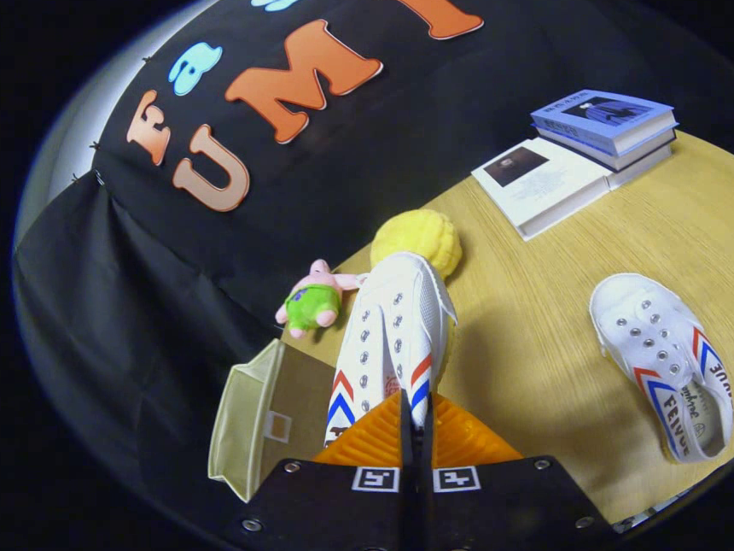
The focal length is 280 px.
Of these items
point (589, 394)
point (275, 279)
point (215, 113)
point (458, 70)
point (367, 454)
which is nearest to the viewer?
point (367, 454)

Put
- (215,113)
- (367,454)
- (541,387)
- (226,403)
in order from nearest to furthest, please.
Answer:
1. (367,454)
2. (541,387)
3. (226,403)
4. (215,113)

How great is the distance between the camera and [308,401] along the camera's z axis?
0.304 m

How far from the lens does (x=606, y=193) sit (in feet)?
0.911

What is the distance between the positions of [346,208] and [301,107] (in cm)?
36.1

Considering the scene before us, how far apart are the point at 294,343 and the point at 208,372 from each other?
0.509m

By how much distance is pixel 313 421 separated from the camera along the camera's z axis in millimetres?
289

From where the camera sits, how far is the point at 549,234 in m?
0.325

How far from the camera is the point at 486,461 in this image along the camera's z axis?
0.069 m

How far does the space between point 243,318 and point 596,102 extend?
4.372 ft

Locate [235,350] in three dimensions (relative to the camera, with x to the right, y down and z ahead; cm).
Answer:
(-55.0, 34.2, 102.7)

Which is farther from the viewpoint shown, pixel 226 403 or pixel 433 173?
pixel 433 173

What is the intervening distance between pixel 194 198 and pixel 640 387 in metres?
1.137

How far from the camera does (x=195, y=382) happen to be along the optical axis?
816 millimetres

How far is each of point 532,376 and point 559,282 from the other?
13.3cm

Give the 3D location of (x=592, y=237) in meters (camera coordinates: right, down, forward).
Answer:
(0.280, -0.057, 0.266)

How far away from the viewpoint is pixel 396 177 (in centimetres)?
70.7

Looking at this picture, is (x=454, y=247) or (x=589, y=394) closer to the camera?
(x=589, y=394)

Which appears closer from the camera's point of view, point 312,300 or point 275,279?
point 312,300

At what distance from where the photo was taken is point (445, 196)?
623mm

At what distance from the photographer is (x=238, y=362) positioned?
1.015 metres

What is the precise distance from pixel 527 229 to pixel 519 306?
134 mm

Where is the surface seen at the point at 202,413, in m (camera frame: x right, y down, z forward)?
(-0.619, 0.546, 0.753)
